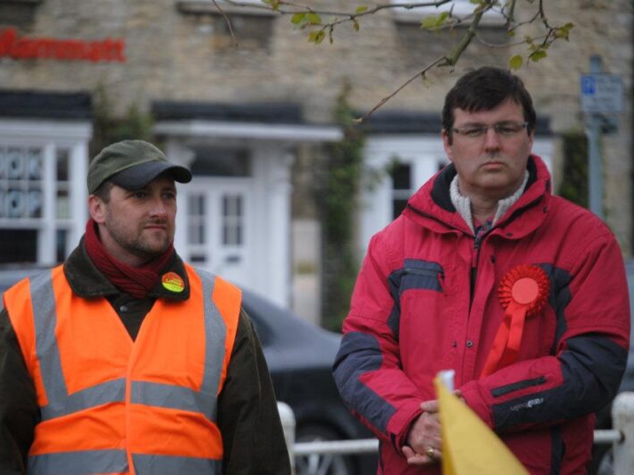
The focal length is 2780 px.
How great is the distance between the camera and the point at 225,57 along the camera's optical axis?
35905 millimetres

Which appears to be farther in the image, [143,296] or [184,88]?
[184,88]

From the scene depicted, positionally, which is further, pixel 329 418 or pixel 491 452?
pixel 329 418

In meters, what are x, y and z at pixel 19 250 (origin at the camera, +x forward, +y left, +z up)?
(33.59, 3.60, -0.16)

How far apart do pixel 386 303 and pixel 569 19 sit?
3179 centimetres

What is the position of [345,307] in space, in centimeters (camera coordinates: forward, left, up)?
(3697, -38, -93)

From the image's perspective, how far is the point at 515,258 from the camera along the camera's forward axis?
773 cm

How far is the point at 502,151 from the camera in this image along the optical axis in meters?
7.79

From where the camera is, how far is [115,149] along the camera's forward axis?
8265mm

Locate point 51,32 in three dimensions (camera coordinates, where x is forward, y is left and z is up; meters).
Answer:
(33.87, 3.24, 2.51)

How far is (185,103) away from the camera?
35280 millimetres

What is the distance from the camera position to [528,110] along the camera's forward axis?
7.95 metres

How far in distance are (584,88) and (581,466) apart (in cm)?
905

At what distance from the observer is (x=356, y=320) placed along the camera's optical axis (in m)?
7.94

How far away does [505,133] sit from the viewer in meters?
7.82

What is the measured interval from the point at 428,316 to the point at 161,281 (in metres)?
0.82

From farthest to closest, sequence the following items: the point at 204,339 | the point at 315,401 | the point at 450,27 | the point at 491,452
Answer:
the point at 315,401
the point at 450,27
the point at 204,339
the point at 491,452

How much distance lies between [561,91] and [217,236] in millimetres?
6400

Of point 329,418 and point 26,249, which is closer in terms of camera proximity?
point 329,418

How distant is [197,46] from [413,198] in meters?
27.5

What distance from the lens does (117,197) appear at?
26.6ft

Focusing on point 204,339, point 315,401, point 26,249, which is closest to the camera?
point 204,339

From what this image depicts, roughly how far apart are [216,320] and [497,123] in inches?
39.4
